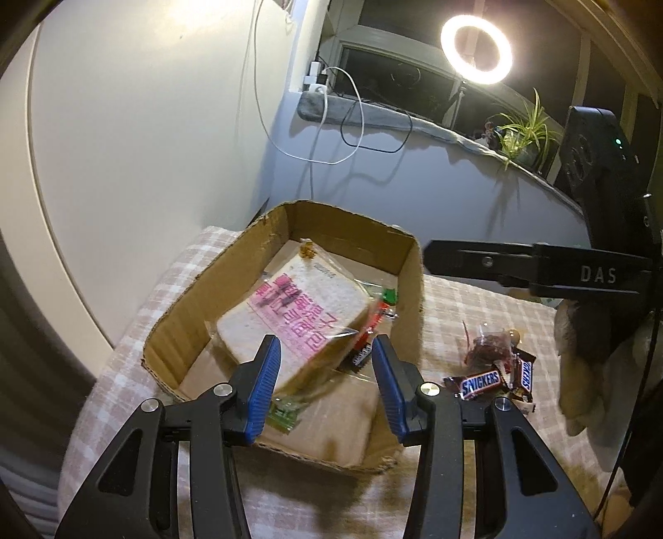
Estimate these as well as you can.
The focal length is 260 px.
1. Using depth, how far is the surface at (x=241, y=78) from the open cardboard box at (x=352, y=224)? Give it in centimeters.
~30.2 centimetres
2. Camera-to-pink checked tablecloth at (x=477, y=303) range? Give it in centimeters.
~32.8 centimetres
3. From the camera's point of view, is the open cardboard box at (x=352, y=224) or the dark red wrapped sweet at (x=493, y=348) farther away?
The open cardboard box
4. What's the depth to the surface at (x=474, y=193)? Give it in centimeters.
~64.6 centimetres
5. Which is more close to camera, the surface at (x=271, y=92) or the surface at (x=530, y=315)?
The surface at (x=530, y=315)
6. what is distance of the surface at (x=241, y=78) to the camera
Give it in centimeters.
~29.9 centimetres
